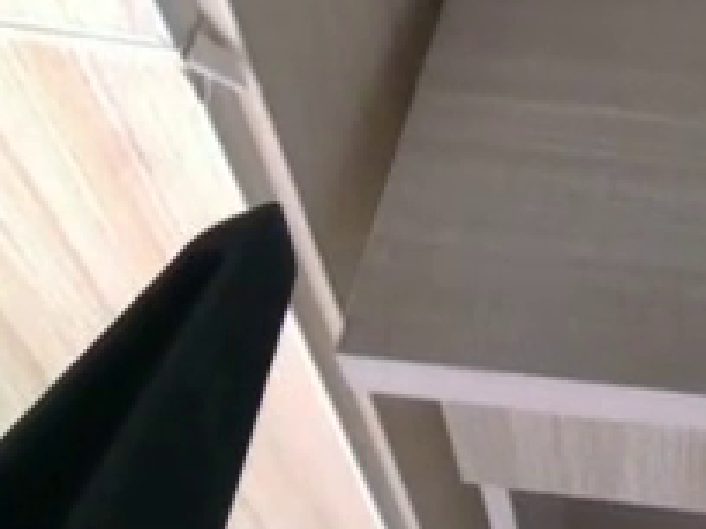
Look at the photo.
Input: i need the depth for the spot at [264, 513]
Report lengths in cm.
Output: That's 69.9 cm.
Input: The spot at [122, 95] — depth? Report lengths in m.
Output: 0.388 m or so.
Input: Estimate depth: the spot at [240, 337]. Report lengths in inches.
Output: The depth is 4.7 in.
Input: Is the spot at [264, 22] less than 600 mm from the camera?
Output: yep
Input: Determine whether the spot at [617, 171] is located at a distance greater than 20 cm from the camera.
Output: yep
